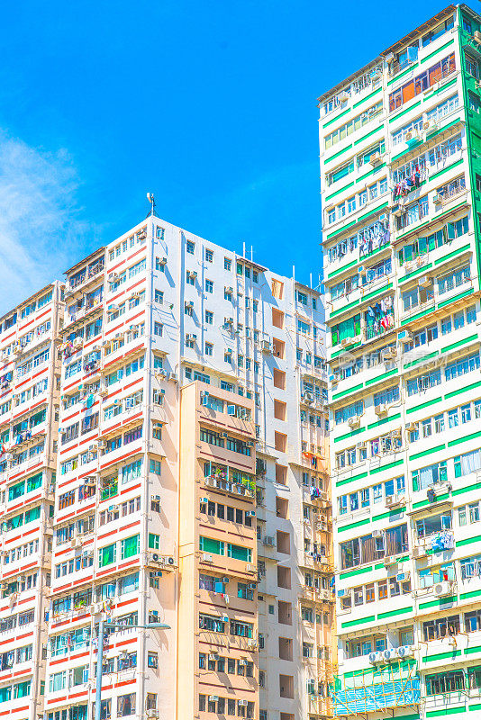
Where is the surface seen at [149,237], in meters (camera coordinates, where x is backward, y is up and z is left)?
(-73.88, 8.40, 6.24)

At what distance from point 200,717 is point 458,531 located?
65.1 feet

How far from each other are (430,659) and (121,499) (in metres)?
24.0

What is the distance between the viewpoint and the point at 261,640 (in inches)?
2808

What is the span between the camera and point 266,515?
248 ft

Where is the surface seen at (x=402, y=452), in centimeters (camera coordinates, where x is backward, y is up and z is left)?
(-5750, -491, -859)

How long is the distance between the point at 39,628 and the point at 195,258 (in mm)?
27904

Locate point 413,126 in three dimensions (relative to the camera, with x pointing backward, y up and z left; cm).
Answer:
(-6259, 1353, -1003)

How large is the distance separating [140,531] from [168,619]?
5537 mm

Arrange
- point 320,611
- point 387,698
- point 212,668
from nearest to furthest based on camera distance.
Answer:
point 387,698
point 212,668
point 320,611

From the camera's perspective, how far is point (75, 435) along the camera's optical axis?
75.9m

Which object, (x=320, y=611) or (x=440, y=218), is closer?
(x=440, y=218)

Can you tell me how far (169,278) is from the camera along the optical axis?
74.1 m

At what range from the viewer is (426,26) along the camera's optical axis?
2489 inches

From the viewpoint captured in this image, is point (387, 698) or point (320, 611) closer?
point (387, 698)

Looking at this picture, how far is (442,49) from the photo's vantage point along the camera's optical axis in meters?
62.2

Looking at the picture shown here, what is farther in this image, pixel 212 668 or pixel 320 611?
pixel 320 611

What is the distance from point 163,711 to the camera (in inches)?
2457

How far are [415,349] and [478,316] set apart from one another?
465 centimetres

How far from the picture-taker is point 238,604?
6719 cm

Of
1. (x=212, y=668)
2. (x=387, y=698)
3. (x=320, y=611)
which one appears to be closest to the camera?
(x=387, y=698)

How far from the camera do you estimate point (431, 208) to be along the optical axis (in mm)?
60188

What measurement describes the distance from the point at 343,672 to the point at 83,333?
33.1m
